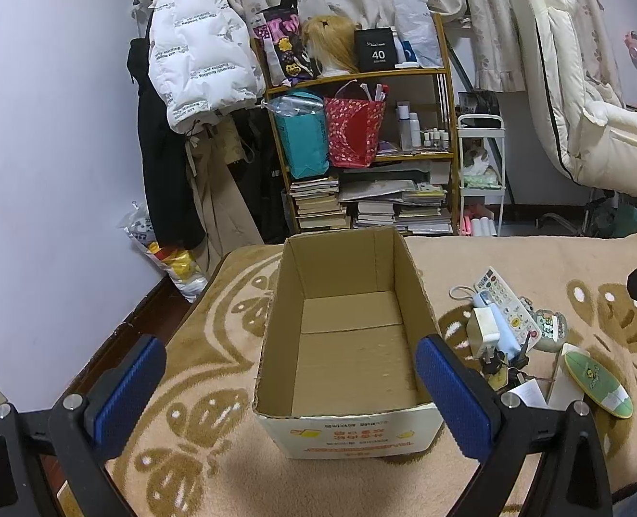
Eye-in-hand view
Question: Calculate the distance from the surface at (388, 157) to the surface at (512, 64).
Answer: roughly 72.8 cm

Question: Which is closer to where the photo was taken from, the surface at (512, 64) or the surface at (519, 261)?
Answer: the surface at (519, 261)

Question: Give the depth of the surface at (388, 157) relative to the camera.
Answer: roughly 105.1 cm

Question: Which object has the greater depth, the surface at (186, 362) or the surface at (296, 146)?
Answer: the surface at (296, 146)

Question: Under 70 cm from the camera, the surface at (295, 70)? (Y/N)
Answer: N

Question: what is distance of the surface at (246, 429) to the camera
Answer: roughly 28.3 cm

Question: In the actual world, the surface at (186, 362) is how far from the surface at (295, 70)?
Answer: roughly 101.2 cm

